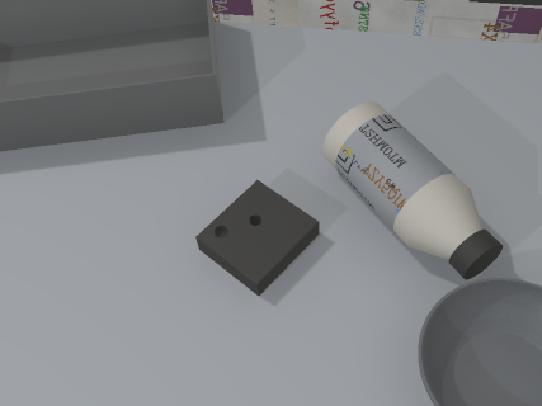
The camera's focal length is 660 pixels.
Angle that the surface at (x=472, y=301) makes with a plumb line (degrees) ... 41 degrees
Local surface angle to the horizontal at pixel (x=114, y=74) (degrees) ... 0 degrees
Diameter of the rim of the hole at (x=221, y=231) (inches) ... 0.4 in
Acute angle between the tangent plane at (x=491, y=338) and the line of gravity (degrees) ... 89 degrees
